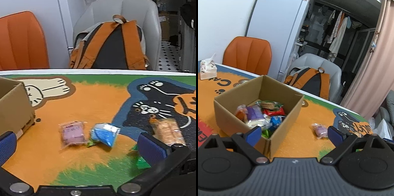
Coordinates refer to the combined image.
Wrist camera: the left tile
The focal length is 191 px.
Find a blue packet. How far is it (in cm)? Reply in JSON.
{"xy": [106, 133], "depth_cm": 30.8}
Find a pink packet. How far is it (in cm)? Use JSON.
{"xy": [72, 132], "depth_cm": 32.7}
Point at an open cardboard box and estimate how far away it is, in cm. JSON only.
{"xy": [9, 108], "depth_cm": 32.4}
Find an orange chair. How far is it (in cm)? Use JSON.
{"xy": [12, 42], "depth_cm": 115.7}
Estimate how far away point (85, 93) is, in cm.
47.1
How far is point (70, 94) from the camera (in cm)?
47.9
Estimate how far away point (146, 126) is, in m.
0.34
